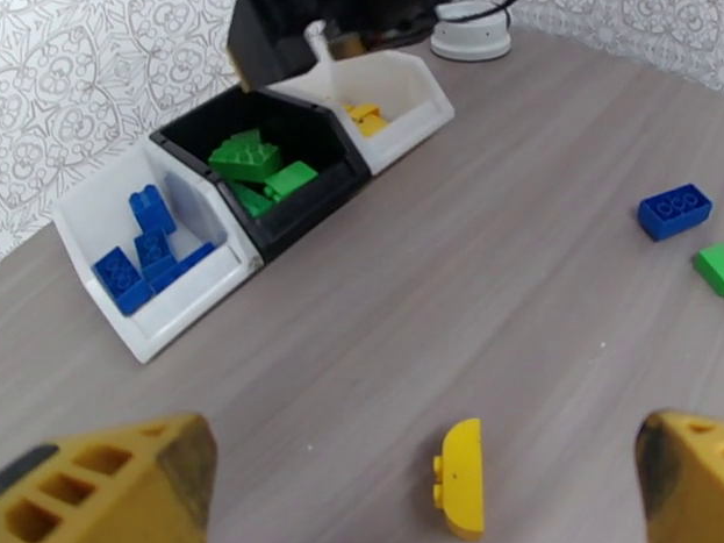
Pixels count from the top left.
Would a gripper entering from the right border of the photo reach the green brick seen at column 723, row 268 sooner than one entering from the left border? Return JSON.
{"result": "yes"}
Seen from the wrist camera, if a straight sideways move brings the gripper against the green brick seen at column 723, row 268, which side of the green brick seen at column 723, row 268, left or right, gets touched? Return JSON.
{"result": "left"}
